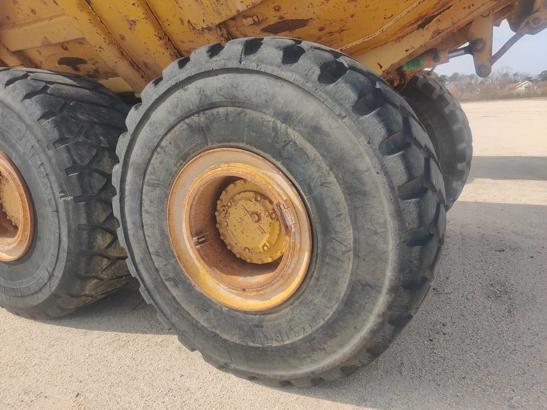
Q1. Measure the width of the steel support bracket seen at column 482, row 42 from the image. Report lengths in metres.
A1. Around 0.13 m

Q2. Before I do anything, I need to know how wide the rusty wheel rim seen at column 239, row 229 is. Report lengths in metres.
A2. Around 0.80 m

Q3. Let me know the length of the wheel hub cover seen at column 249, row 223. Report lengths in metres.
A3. Around 0.41 m

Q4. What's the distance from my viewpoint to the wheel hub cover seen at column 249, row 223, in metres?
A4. Around 2.19 m

